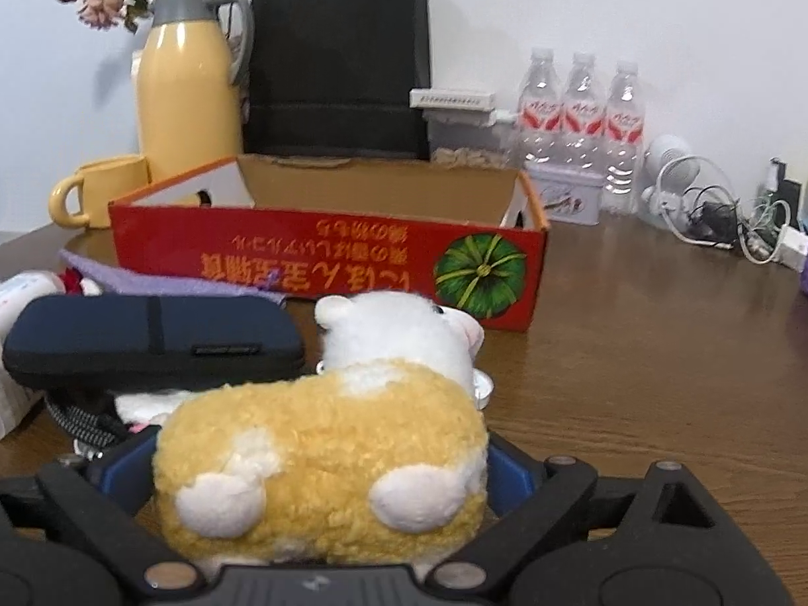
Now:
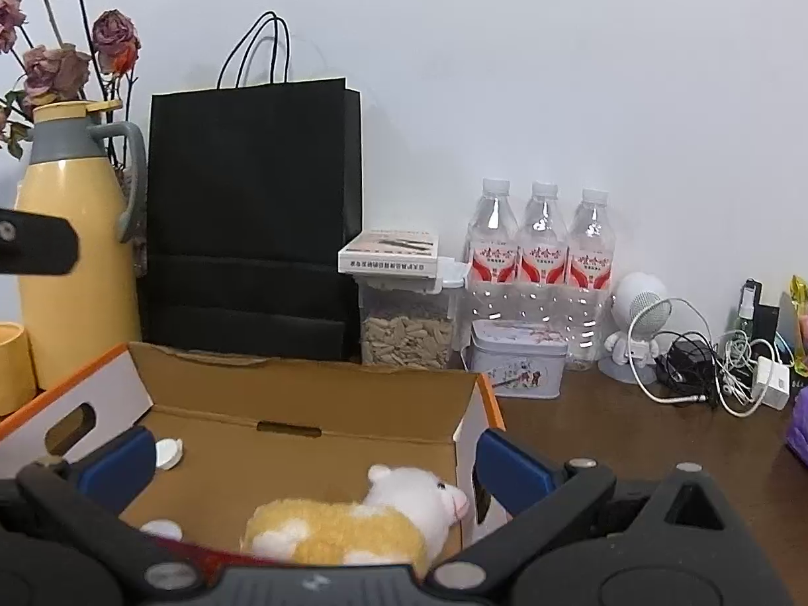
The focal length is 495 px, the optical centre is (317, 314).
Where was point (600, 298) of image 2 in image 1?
[634, 152]
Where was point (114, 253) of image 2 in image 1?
[225, 94]
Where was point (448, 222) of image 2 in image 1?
[503, 84]
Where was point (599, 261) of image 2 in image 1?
[632, 118]
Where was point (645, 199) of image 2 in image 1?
[674, 75]
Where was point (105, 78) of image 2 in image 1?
out of view
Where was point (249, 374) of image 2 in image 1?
[338, 174]
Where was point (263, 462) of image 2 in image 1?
hidden
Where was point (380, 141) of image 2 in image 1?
[444, 18]
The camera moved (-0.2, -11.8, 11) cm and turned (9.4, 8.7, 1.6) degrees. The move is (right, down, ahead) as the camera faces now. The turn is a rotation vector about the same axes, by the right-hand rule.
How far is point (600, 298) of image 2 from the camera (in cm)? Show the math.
Same point in image 1: (634, 152)
Lens distortion: too large to triangulate
Estimated depth ~ 52.2 cm
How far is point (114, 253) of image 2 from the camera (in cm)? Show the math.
Same point in image 1: (225, 94)
Lens distortion: too large to triangulate
Estimated depth ~ 48.1 cm
